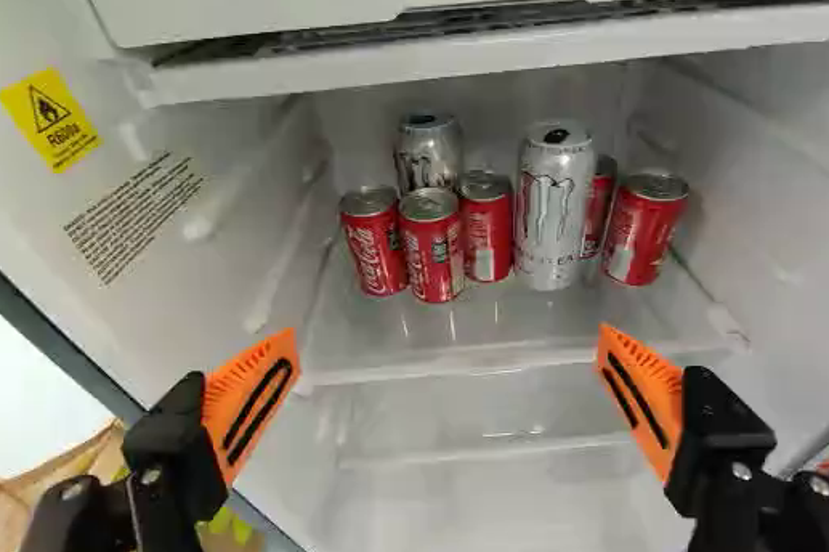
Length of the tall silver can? It's about 154 mm long.
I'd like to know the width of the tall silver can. 59 mm, roughly.
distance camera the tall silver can The tall silver can sits about 319 mm away.
